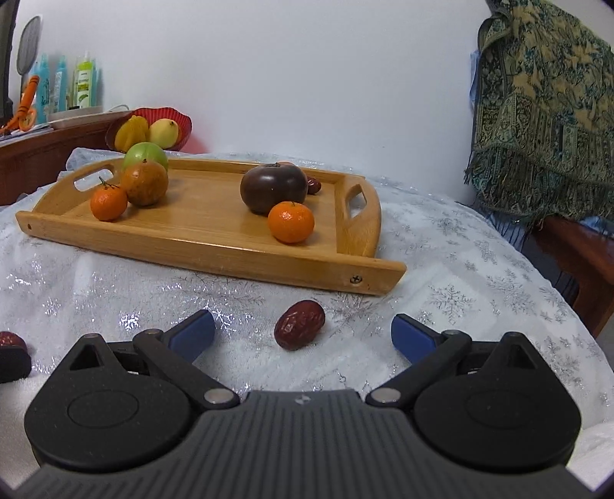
Q1. How big is the small date at (x=301, y=323) along its longest side?
A1. About 31 millimeters, I think.

